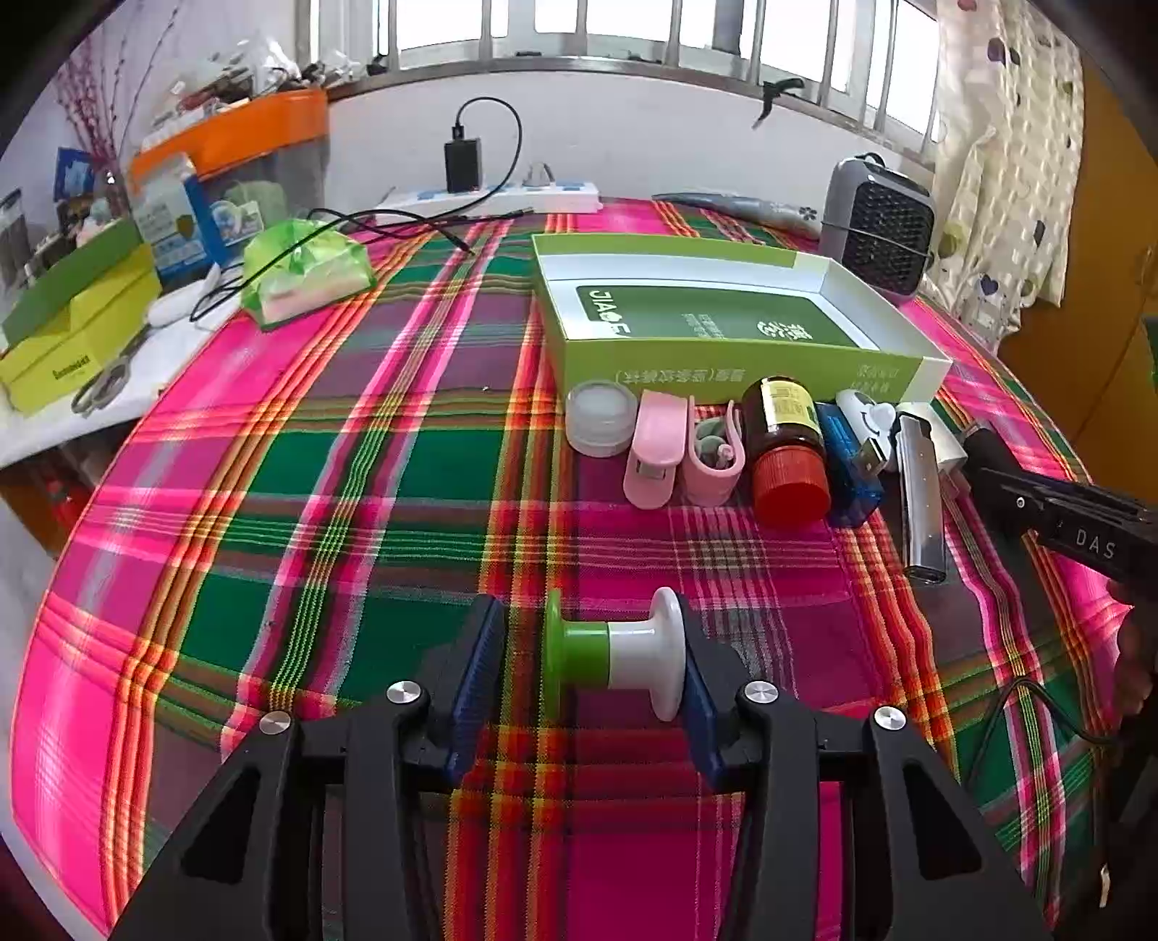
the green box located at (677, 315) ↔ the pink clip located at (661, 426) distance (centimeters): 13
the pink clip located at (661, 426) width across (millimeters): 17
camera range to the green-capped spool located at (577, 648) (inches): 4
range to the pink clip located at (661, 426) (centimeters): 15
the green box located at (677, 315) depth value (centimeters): 25
